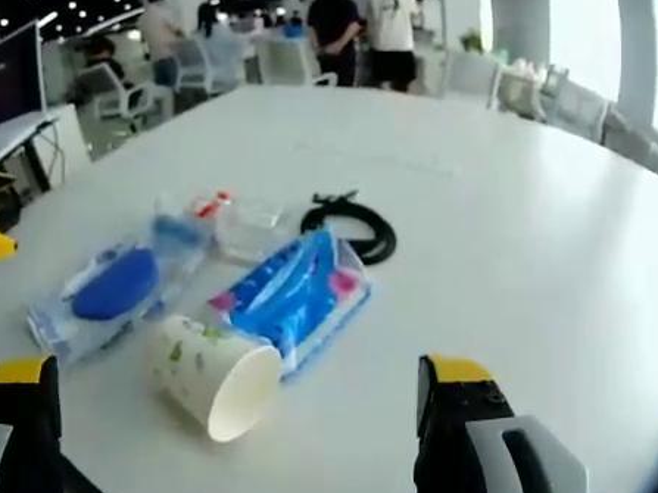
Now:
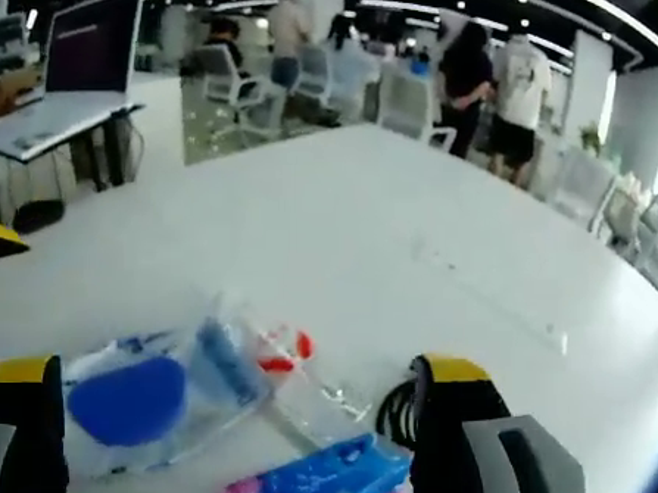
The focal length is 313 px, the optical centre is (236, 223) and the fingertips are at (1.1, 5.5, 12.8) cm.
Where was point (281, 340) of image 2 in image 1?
[206, 198]
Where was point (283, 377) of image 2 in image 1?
[215, 217]
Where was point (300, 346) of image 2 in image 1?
[221, 196]
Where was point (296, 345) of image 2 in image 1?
[217, 196]
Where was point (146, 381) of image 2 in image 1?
[125, 267]
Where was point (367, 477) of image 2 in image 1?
[310, 260]
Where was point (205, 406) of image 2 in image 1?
[170, 261]
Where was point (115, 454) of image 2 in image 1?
[119, 319]
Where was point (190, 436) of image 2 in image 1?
[167, 281]
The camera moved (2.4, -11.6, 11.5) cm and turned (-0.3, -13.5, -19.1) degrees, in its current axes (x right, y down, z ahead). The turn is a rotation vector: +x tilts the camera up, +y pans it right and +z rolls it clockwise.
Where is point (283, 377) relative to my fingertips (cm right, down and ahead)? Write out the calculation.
In image 1: (215, 217)
Lens distortion: too large to triangulate
Estimated depth ~ 20.7 cm
Right of the camera ~ 3.4 cm
Down from the camera ~ 11.2 cm
From the fingertips = (right, down, depth) - fingertips = (3.4, 11.2, 20.7) - (1.1, 5.5, 12.8) = (2.3, 5.7, 7.9) cm
Between the fingers? no
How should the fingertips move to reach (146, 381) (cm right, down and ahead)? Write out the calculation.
In image 1: (125, 267)
Lens distortion: too large to triangulate
Estimated depth ~ 23.1 cm
Right of the camera ~ -7.5 cm
Down from the camera ~ 13.3 cm
From the fingertips = (right, down, depth) - fingertips = (-7.5, 13.3, 23.1) - (1.1, 5.5, 12.8) = (-8.6, 7.8, 10.3) cm
Between the fingers? no
